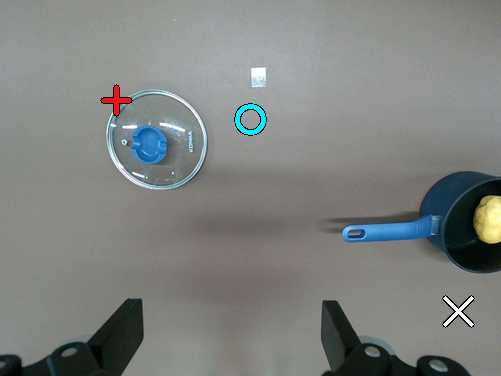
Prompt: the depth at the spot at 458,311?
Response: ~63.4 centimeters

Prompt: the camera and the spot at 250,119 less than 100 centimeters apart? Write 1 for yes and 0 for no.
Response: 1

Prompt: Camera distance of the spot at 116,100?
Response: ~50.9 centimeters

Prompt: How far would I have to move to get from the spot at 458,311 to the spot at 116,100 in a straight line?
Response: ~78.8 centimeters

